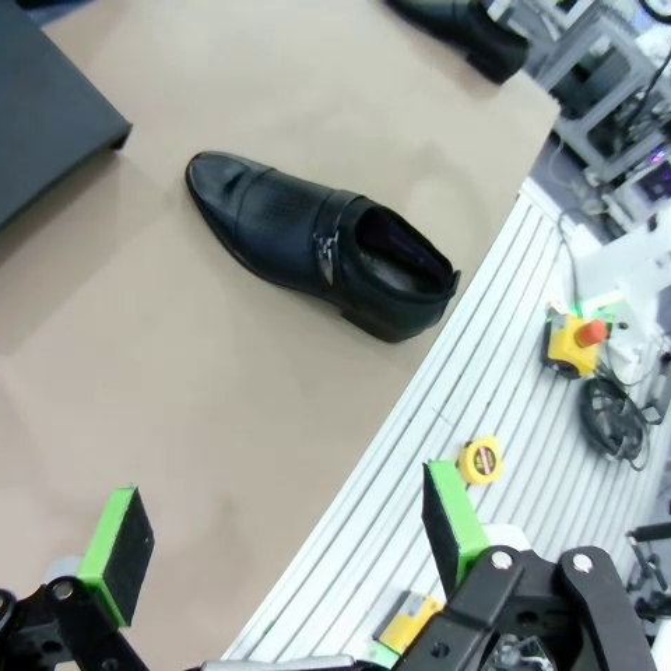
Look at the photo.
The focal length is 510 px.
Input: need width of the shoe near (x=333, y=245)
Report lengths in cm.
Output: It measures about 9.8 cm.
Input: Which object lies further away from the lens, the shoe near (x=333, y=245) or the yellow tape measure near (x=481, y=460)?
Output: The yellow tape measure is more distant.
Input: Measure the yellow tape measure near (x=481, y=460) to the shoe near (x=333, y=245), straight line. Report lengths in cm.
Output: 38.2 cm or so.
